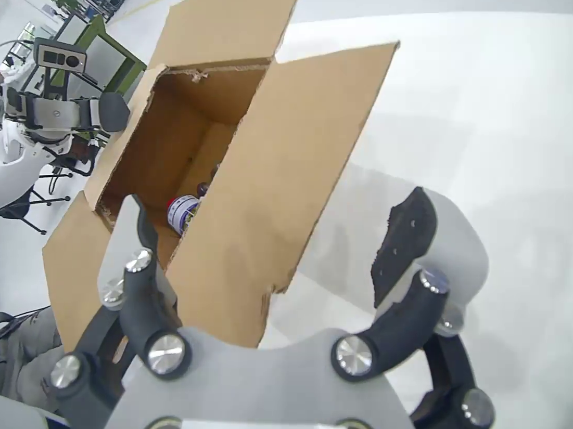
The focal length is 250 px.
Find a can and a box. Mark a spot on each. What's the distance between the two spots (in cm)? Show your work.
Can: at (182, 209), depth ≈ 37.8 cm
Box: at (274, 150), depth ≈ 16.0 cm
Gap across the image ≈ 15.3 cm
Depth gap = 37.8 - 16.0 = 21.8 cm
Total distance = √(gap across the image² + depth gap²) = √(15.3² + 21.8²) = 26.6 cm
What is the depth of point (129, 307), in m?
0.071
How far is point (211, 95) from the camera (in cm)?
39.2
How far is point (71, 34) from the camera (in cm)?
156.4
